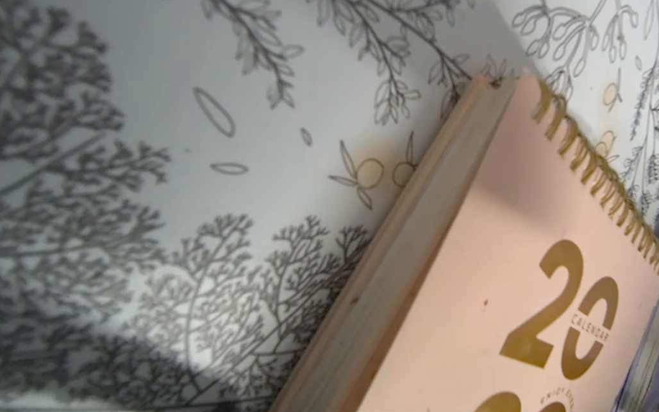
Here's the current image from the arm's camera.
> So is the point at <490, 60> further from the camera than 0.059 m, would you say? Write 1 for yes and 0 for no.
1
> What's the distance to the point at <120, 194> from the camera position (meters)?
approx. 0.080 m
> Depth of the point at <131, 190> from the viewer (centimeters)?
approx. 8.0 cm
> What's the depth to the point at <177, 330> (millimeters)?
approx. 94 mm
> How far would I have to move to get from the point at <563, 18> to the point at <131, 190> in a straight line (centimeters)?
approx. 10.5 cm
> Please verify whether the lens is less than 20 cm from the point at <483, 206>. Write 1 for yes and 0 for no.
1
